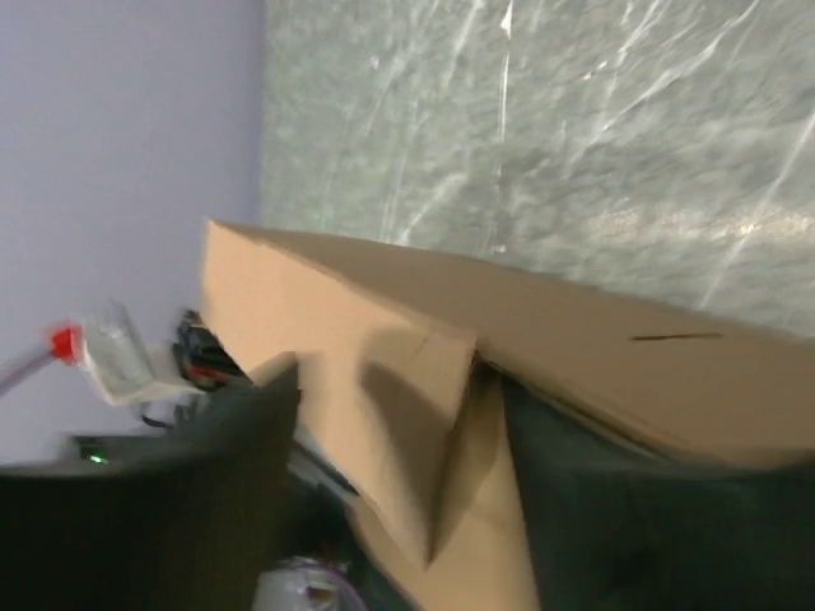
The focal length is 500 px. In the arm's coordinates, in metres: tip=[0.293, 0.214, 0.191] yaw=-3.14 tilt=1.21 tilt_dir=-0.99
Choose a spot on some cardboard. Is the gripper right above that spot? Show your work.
Cardboard: at (312, 289)
Where the gripper would land: (399, 364)
Gap right in the picture ~ -0.055 m
Gap up in the picture ~ 0.024 m
Picture right, in the arm's axes = (cos(yaw), sin(yaw)) = (cos(-3.14), sin(-3.14)) = (-1.000, -0.002)
Picture up, in the arm's axes = (-sin(yaw), cos(yaw)) = (0.002, -1.000)
Move = gap right * picture right + gap up * picture up = -0.055 * (-1.000, -0.002) + 0.024 * (0.002, -1.000) = (0.055, -0.024) m
Target = tip + move = (0.293, 0.214) + (0.055, -0.024) = (0.348, 0.190) m
Distance to move = sqrt(0.055**2 + (-0.024)**2) = 0.060 m
Lined up (within 0.02 m)? 0.060 >= 0.02, so no
